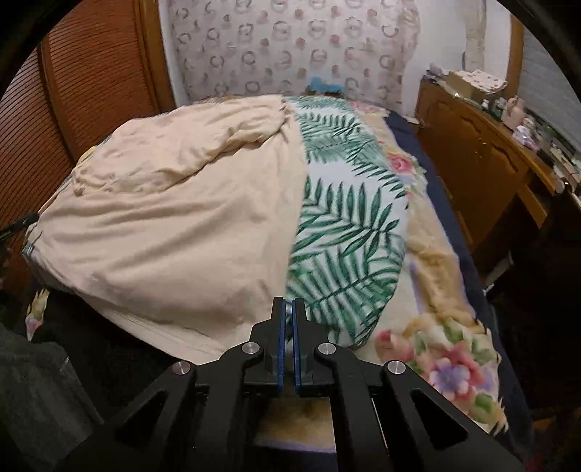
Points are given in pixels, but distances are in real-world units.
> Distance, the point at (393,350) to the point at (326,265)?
33.4 centimeters
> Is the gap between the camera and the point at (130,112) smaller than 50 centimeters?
no
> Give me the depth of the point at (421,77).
136.1 centimeters
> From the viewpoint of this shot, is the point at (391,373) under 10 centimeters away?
yes
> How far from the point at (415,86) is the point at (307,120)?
203.1 centimeters
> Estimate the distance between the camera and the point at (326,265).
17.2 centimeters
